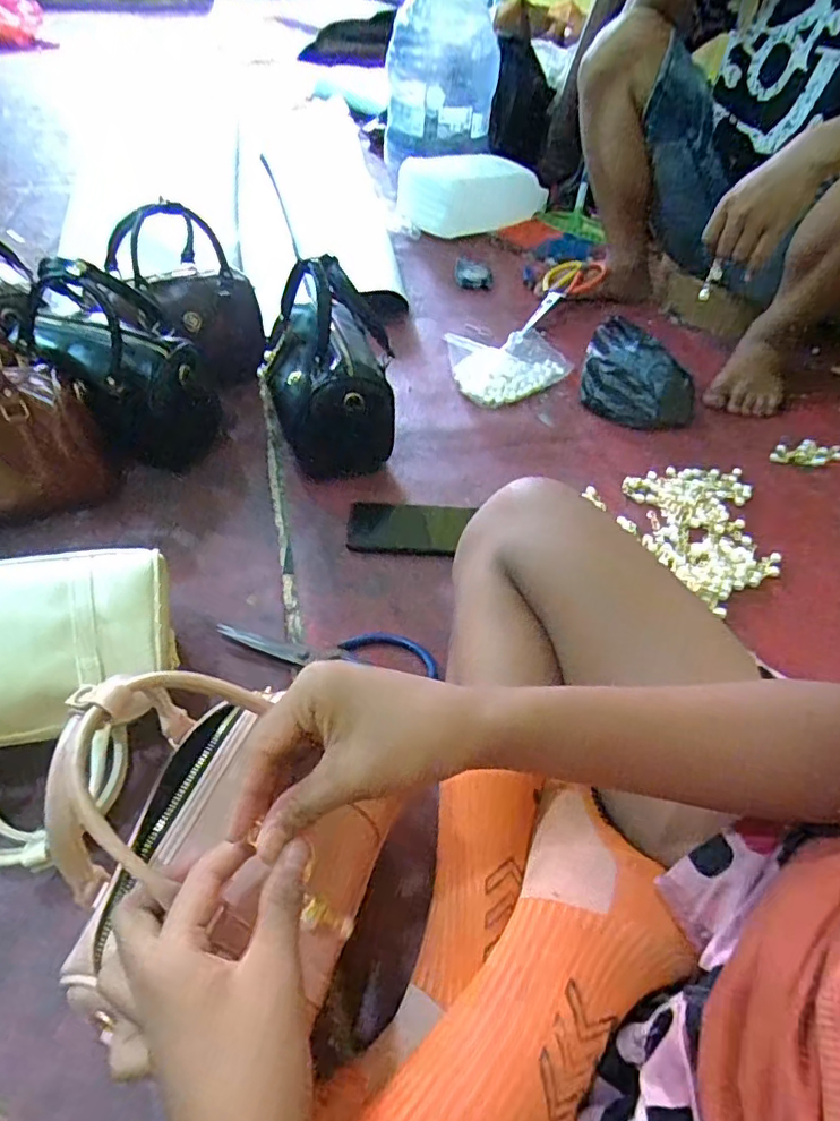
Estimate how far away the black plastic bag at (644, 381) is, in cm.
97.7
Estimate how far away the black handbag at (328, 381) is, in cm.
79.9
